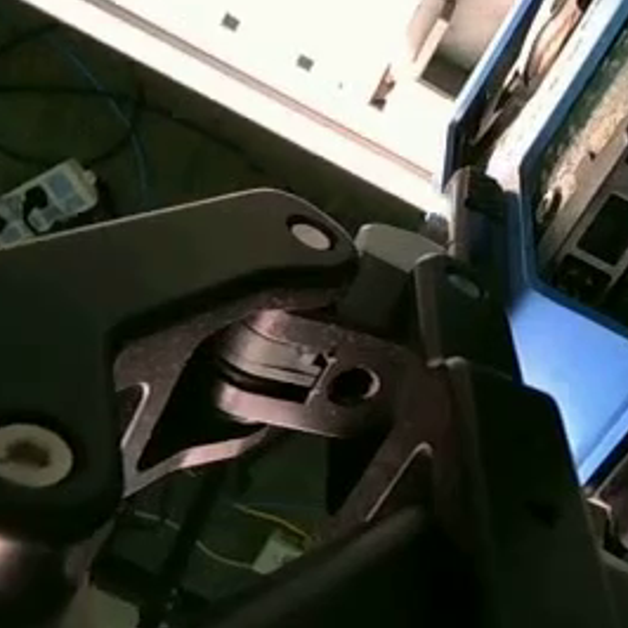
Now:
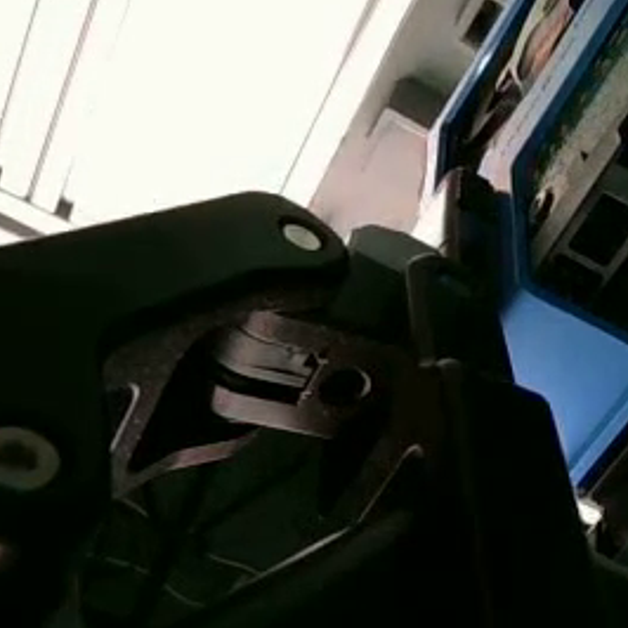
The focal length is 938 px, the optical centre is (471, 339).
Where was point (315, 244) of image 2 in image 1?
on the gripper
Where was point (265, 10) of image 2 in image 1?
out of view
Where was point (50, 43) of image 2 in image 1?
out of view
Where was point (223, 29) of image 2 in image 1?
out of view
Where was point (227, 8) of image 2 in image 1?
out of view
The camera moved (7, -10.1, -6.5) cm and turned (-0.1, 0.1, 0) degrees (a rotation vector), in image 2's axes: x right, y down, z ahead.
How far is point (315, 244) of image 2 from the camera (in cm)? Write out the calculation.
Match in image 1: it moves with the camera, so can't triangulate
Depth ≈ 11.3 cm
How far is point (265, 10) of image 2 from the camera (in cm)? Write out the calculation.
Match in image 1: out of view, so can't triangulate
Depth ≈ 44.7 cm
